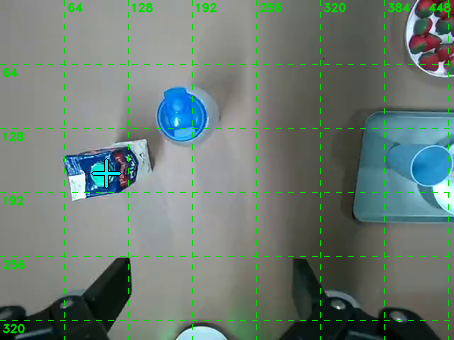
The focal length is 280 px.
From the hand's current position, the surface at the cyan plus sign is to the left.
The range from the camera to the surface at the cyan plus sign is 16.4 in.
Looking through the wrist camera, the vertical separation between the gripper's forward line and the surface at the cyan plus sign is 0.7 in up.
